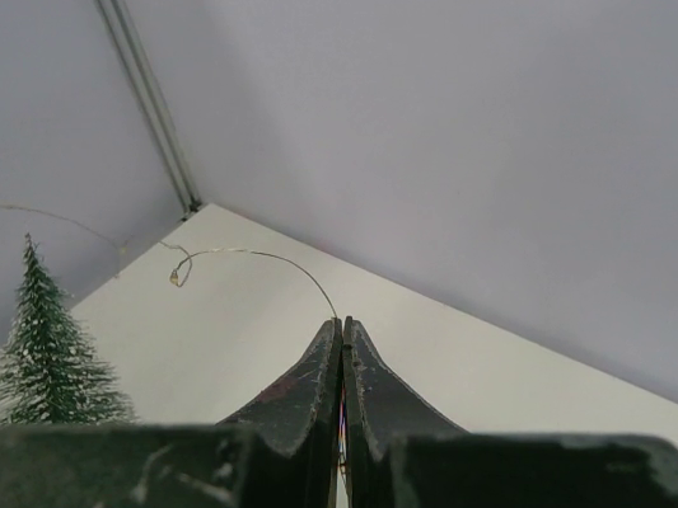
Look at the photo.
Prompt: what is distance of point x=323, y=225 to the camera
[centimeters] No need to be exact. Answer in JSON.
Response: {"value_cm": 79}

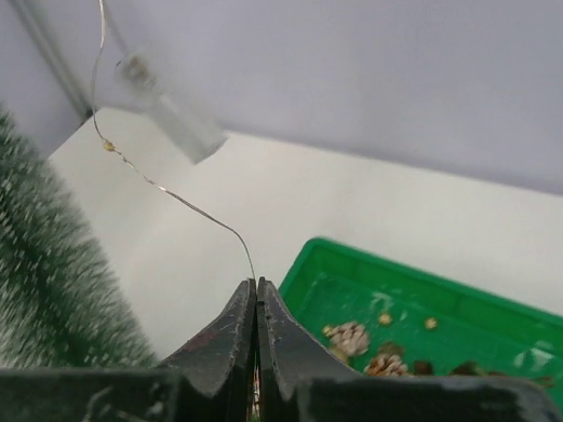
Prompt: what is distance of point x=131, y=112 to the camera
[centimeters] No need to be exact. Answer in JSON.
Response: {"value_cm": 90}

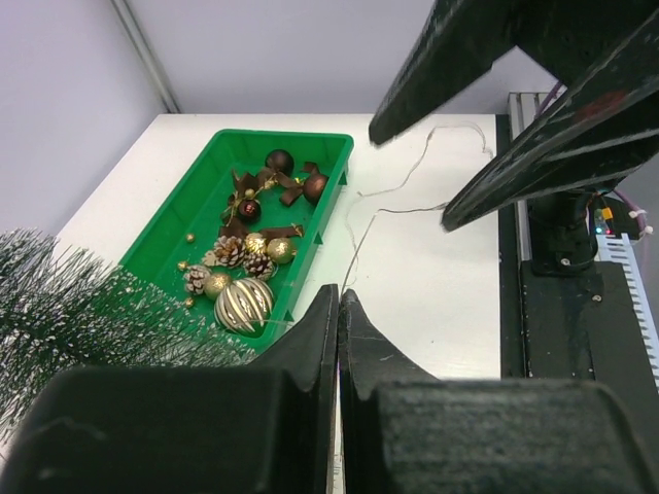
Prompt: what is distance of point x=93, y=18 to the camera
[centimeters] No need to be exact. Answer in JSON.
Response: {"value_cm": 72}

